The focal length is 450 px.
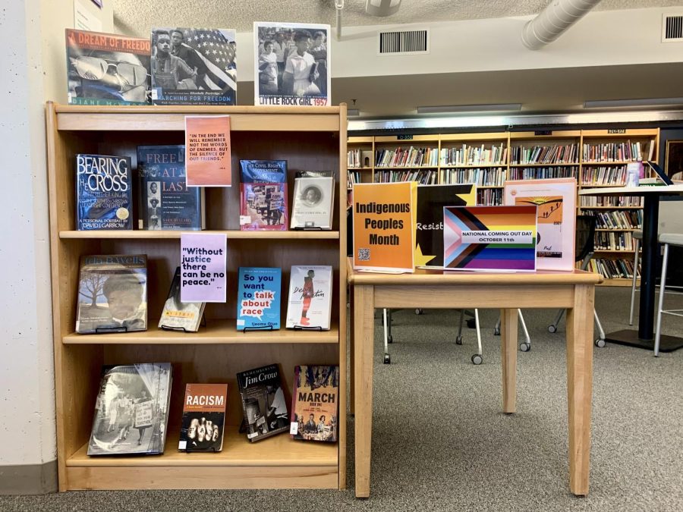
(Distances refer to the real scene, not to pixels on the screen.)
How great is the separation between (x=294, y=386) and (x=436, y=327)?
2.36 meters

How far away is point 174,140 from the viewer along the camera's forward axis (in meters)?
1.69

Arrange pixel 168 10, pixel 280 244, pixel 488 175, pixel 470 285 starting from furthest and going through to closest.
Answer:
pixel 488 175 → pixel 168 10 → pixel 280 244 → pixel 470 285

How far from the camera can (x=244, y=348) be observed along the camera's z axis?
1.76 m

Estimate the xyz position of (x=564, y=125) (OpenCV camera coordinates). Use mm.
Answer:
(3404, -1988, 6859)

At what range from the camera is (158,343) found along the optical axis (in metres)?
1.45

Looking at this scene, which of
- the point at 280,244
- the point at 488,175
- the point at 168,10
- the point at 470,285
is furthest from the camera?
the point at 488,175

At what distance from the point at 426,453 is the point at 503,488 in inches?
12.5

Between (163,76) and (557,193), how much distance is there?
53.1 inches

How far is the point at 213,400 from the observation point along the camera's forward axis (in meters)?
1.60

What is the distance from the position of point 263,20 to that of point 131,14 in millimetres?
1262

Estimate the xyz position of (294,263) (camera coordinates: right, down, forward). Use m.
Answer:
(-0.19, 0.03, 1.76)

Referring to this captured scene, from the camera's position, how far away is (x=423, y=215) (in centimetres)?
160

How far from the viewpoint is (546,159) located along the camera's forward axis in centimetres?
682

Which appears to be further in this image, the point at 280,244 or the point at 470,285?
the point at 280,244

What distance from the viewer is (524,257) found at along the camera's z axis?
56.4 inches

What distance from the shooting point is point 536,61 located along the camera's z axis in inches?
183

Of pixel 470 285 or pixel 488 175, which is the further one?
pixel 488 175

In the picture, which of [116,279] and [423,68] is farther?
[423,68]

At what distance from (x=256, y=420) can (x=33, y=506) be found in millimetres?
704

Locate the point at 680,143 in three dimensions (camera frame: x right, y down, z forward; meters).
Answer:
(5.01, -1.66, 6.66)

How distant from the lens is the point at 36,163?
138 cm

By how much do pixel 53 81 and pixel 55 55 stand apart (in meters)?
0.09
